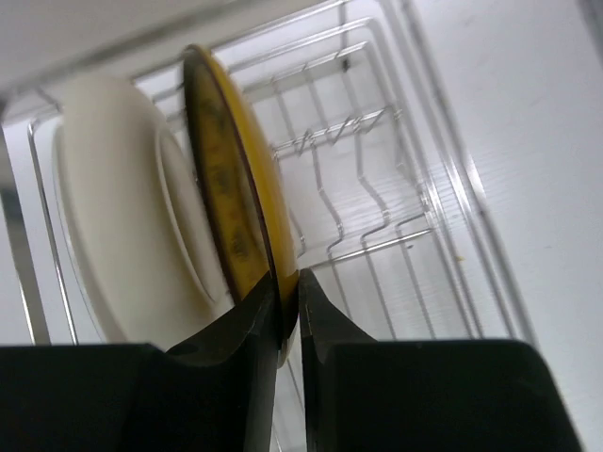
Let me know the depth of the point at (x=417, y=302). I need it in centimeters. Approximately 32.4 cm.
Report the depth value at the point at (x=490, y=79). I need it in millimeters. Approximately 329 mm.
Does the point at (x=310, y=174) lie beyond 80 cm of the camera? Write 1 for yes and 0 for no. 0
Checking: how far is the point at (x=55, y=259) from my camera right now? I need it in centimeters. Approximately 37.2 cm.
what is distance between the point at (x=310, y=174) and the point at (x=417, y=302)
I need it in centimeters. Approximately 14.9 cm.
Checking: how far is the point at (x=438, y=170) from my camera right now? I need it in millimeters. Approximately 329 mm.
